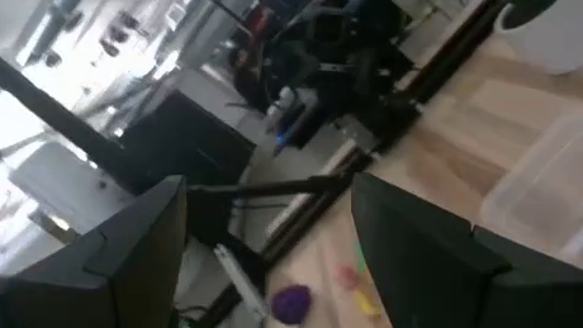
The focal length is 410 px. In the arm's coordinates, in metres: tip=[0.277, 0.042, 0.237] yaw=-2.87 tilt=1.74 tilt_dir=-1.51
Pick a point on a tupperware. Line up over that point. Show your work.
Tupperware: at (573, 193)
Going straight down, the gripper lands: below the image
Offset right in the image: about 0.131 m
Offset up in the image: about 0.228 m
Image right, in the arm's axes = (cos(yaw), sin(yaw)) = (cos(-2.87), sin(-2.87)) = (-0.963, -0.268)
Image up, in the arm's axes = (-sin(yaw), cos(yaw)) = (0.268, -0.963)
Move = offset right * image right + offset up * image up = 0.131 * (-0.963, -0.268) + 0.228 * (0.268, -0.963) = (-0.065, -0.255) m
New position = tip + move = (0.277, 0.042) + (-0.065, -0.255) = (0.212, -0.213) m
Length of the move = sqrt((-0.065)^2 + (-0.255)^2) = 0.263 m
Lined up before moving (within 0.02 m)? 0.263 >= 0.02, so no
